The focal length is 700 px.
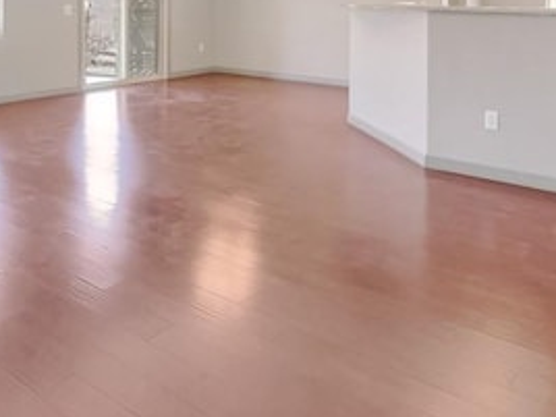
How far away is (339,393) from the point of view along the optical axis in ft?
7.38

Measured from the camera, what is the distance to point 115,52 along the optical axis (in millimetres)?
9325

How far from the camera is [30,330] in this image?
2450 millimetres

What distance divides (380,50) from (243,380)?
438 centimetres

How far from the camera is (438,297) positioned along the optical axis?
3030 mm

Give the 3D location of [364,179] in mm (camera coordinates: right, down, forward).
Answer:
(550, -209, 4909)

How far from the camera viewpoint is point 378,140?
6186 mm

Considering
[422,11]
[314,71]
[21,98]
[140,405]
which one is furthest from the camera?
[314,71]

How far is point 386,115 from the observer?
609cm

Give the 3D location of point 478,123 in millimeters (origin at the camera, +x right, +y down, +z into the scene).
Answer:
(1301, -589, 5005)

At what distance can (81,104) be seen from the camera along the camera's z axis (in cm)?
761

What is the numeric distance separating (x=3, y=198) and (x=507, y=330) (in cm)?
281

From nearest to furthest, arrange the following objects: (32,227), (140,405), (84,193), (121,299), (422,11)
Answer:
(140,405), (121,299), (32,227), (84,193), (422,11)

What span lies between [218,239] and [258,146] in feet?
7.78

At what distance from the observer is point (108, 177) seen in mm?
4643

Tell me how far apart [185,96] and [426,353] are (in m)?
6.40

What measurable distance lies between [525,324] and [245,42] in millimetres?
8326

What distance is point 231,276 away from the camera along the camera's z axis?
3.09 meters

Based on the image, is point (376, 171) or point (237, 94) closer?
point (376, 171)

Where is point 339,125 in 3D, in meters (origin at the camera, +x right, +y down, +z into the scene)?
(0.55, -0.81, 6.86)

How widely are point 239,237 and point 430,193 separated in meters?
1.56

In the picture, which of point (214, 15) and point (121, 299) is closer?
point (121, 299)

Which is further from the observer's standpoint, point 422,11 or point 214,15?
point 214,15
